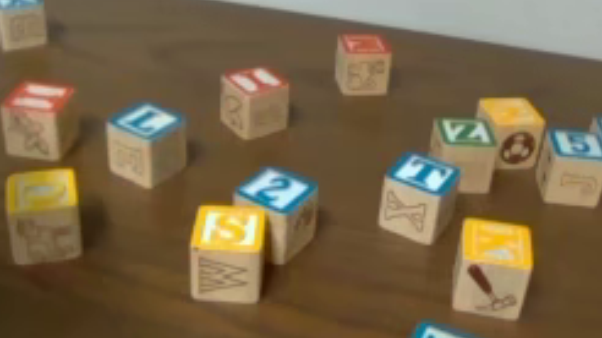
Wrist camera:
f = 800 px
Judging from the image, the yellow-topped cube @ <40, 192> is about 41 mm long.
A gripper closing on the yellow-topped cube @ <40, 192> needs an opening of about 29 mm.
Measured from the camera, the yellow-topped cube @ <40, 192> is 354 mm away.
